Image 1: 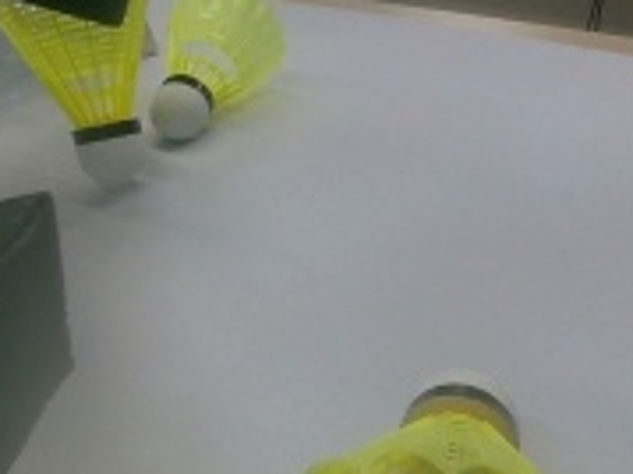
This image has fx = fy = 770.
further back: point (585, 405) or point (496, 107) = point (496, 107)
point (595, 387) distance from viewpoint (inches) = 8
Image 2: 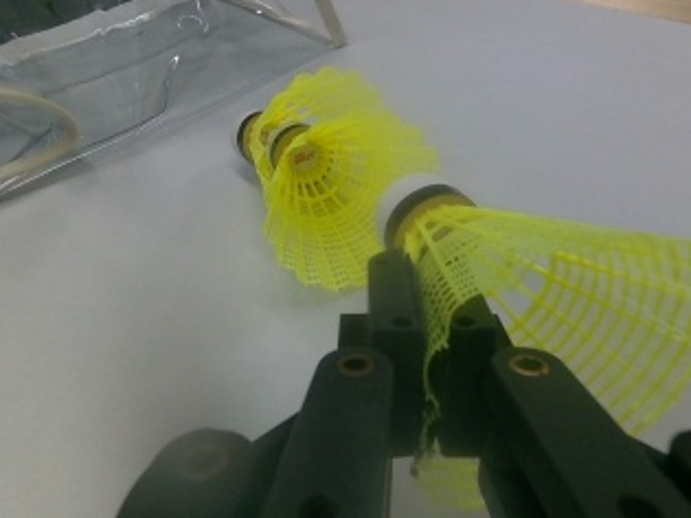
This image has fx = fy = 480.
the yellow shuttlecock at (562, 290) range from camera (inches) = 5
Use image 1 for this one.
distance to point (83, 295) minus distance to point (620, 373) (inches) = 2
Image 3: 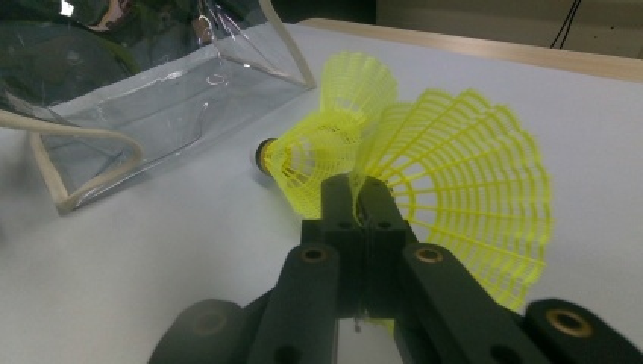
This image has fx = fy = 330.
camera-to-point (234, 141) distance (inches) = 11
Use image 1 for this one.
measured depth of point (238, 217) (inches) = 12
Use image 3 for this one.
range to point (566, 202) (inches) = 7
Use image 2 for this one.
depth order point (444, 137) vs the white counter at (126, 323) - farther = point (444, 137)
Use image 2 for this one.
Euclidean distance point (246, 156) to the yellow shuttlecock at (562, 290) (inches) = 6
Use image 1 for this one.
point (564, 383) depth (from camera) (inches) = 8
